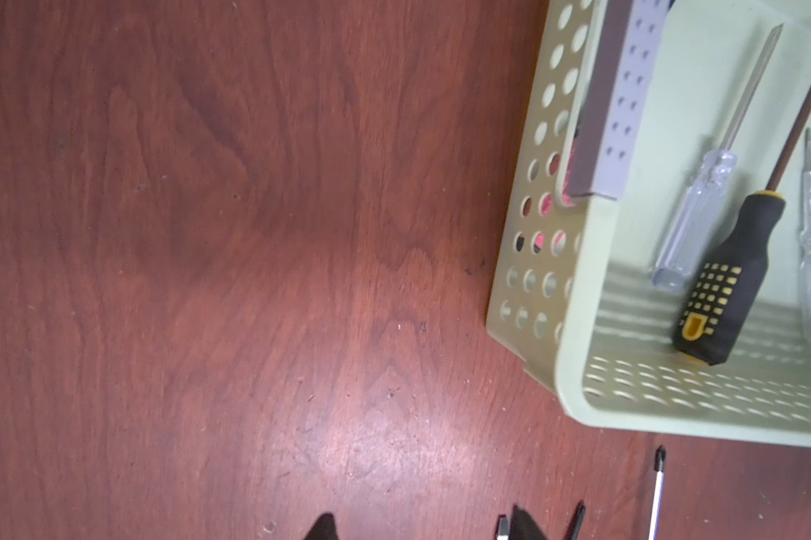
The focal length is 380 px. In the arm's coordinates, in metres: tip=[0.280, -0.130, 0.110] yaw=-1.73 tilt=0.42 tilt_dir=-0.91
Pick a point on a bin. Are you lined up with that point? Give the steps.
Bin: pixel (568, 370)
Going straight down, the gripper lands at: (369, 379)
Offset right in the picture ≈ 0.049 m
Offset up in the picture ≈ 0.027 m
Picture right, in the arm's axes = (cos(yaw), sin(yaw)) = (cos(-1.73), sin(-1.73)) = (-0.159, -0.987)
Picture up, in the arm's axes = (-sin(yaw), cos(yaw)) = (0.987, -0.159)
Move = offset right × picture right + offset up × picture up = 0.049 × (-0.159, -0.987) + 0.027 × (0.987, -0.159) = (0.019, -0.053) m
Target = tip + move = (0.280, -0.130) + (0.019, -0.053) = (0.299, -0.183) m
Distance to move = √(0.019² + (-0.053)²) = 0.056 m
Lined up (within 0.02 m)? 0.056 ≥ 0.02, so no
